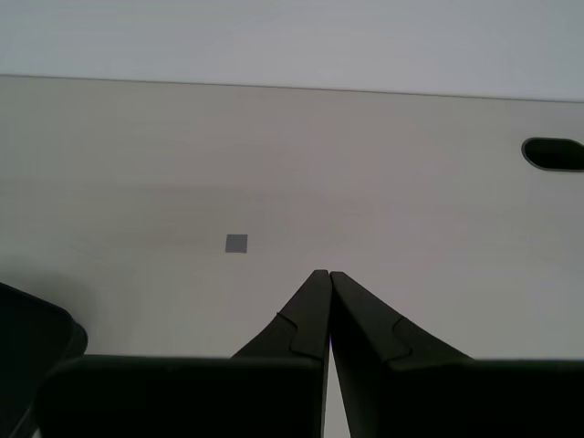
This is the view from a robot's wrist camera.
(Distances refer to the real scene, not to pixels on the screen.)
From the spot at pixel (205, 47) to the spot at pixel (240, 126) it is 123 mm.
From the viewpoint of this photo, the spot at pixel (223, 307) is 380 mm away.
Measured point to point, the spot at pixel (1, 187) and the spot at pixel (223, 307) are 328 mm apart.
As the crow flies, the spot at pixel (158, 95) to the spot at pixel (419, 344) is 557 mm.
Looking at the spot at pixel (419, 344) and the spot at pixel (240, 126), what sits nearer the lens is the spot at pixel (419, 344).
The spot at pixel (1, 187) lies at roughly 440 mm from the camera.
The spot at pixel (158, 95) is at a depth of 524 mm.
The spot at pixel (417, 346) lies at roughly 61 mm from the camera.
